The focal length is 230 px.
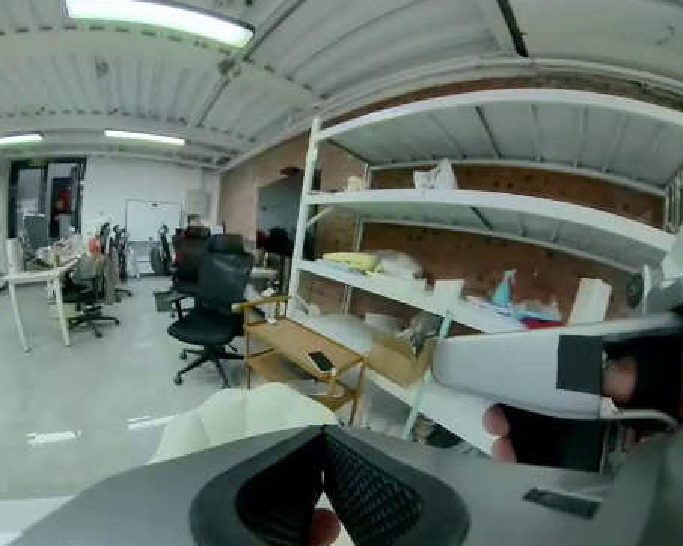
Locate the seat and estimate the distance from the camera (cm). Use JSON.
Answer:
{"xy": [238, 411], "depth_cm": 77.8}

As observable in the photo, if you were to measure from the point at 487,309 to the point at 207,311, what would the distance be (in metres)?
2.00

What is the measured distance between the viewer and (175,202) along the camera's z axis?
13.920 feet

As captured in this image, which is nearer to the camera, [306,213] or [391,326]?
[391,326]

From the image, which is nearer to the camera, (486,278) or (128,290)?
(486,278)

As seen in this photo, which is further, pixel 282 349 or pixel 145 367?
pixel 145 367

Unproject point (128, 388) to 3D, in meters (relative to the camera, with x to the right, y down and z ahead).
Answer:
(-1.562, 0.792, 1.129)

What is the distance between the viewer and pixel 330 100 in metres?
2.12

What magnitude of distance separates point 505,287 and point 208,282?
81.09 inches

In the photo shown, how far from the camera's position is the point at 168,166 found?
3989mm

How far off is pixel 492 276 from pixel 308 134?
8.187 ft

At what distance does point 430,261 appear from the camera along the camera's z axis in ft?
5.03

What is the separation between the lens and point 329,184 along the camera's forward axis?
7.605 feet

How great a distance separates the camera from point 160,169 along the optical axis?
3.88 meters

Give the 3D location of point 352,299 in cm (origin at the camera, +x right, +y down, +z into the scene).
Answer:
(9.5, 23.1, 200.6)

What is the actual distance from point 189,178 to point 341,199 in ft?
16.09

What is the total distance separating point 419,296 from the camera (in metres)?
0.91

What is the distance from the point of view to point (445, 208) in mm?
969
